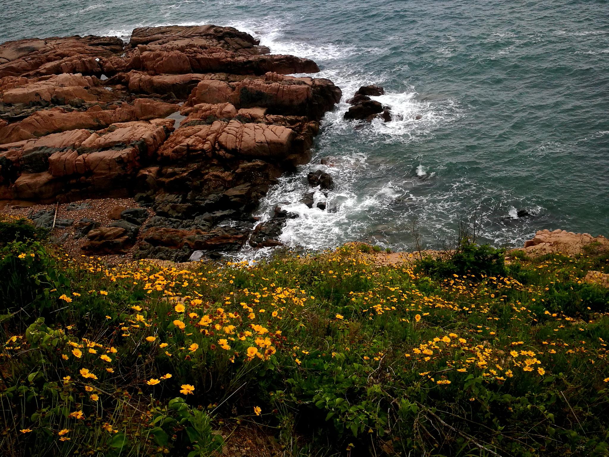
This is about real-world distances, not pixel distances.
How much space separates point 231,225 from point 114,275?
12.2 meters

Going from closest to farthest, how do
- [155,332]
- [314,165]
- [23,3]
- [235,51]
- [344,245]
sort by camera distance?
1. [155,332]
2. [344,245]
3. [314,165]
4. [235,51]
5. [23,3]

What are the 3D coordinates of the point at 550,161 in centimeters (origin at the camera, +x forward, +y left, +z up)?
(1934, -1190, 324)

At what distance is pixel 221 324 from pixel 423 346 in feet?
7.63

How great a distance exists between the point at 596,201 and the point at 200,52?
2625cm

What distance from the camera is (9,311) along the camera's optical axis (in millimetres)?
4508

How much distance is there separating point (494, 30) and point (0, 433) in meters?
37.7

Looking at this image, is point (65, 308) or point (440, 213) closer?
point (65, 308)

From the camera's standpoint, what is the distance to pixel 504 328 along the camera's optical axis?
7082 mm

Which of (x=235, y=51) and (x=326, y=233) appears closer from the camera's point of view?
(x=326, y=233)

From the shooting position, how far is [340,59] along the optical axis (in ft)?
107

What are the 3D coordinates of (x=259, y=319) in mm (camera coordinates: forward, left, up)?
(5273, 590, -1194)

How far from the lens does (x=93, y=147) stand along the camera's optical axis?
20812 mm

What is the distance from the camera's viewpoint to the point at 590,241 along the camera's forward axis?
42.8 feet

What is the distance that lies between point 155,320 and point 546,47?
32861 mm

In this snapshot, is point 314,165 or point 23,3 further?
point 23,3

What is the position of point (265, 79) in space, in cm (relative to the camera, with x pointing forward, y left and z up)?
(2595, 254, 968)

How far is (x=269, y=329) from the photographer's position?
191 inches

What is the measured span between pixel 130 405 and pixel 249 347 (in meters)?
1.11

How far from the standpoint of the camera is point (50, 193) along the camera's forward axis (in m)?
20.4

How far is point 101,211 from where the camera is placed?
19.5 metres

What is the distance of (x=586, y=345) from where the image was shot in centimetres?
607

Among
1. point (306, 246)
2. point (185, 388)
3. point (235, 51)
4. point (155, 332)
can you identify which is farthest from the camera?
point (235, 51)
